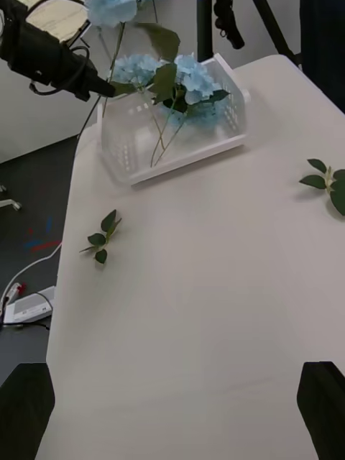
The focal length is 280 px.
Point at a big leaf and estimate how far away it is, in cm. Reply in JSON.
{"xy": [320, 182], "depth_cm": 53.5}
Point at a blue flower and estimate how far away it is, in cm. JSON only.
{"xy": [136, 69], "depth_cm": 73.1}
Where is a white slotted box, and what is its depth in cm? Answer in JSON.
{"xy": [129, 134], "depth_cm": 86.0}
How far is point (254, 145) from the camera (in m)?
0.68
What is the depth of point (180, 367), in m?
0.44
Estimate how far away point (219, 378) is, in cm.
41.6
